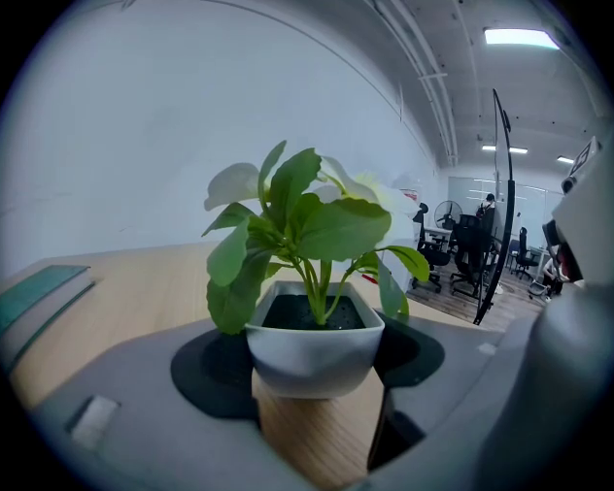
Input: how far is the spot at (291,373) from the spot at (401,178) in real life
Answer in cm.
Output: That's roughly 168.5 cm.
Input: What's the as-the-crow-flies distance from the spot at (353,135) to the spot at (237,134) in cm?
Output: roughly 75.9 cm
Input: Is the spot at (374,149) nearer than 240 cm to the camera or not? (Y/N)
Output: Y
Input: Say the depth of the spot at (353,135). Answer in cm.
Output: Depth: 82.9 cm.
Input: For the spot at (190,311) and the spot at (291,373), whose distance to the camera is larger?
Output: The spot at (190,311) is the farther one.
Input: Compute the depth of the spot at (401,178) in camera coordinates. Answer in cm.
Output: Estimated at 123.6 cm.
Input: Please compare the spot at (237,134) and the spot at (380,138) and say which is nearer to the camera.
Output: The spot at (237,134) is closer.
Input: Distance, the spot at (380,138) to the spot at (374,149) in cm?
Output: Close to 18.7 cm.
